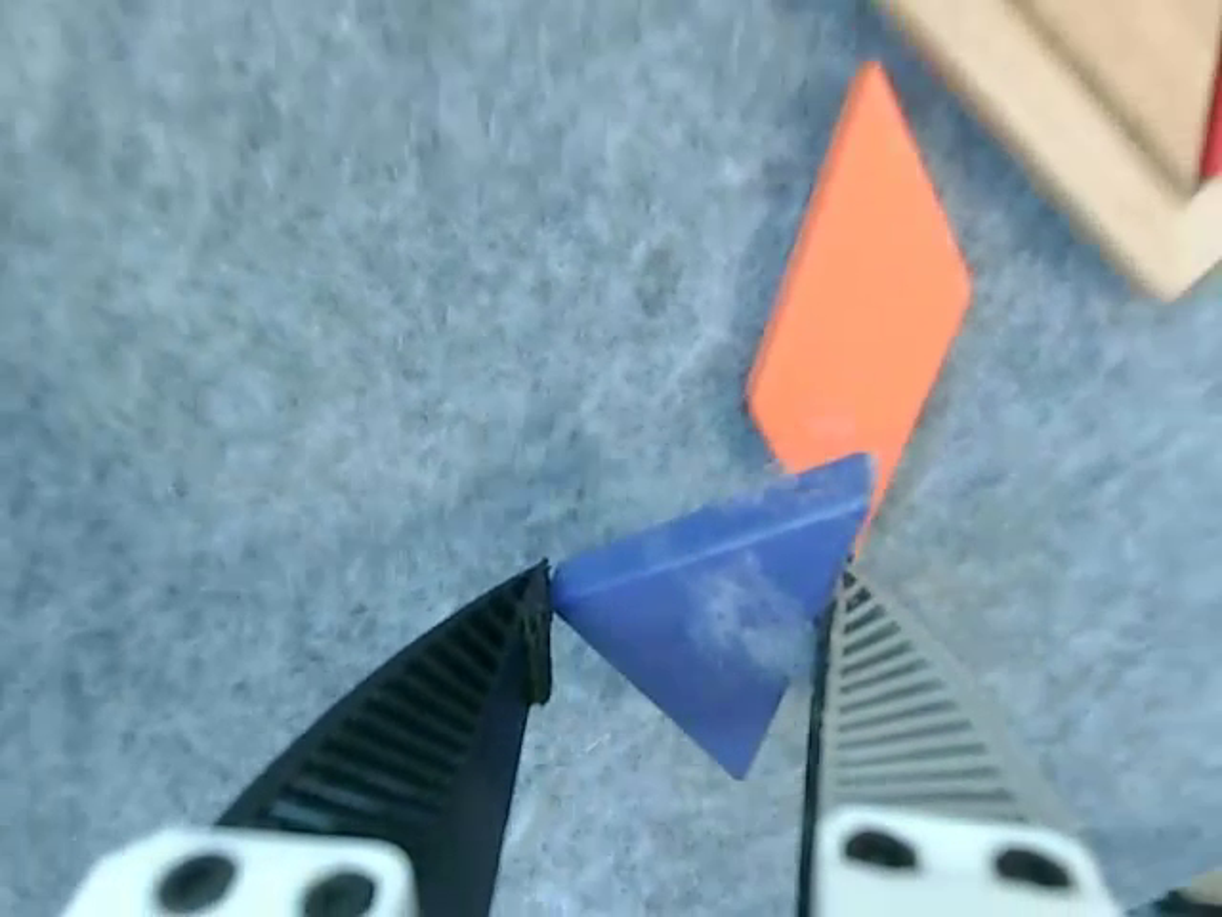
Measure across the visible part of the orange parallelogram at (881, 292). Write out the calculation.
True span ≈ 2.7 cm
Opposite edges: (791, 260), (960, 320)
Span in pixels = √((960 - 791)² + (320 - 260)²) = 179 px
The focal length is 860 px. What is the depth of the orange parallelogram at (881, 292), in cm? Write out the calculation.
Distance = focal length × true span / span in pixels = 860 × 2.7 / 179 = 13.0 cm
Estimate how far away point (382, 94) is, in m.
0.12
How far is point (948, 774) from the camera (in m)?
0.08
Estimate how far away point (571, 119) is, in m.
0.12
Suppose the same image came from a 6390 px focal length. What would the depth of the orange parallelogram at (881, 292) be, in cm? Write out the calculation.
Distance = focal length × true span / span in pixels = 6390 × 2.7 / 179 = 96.4 cm
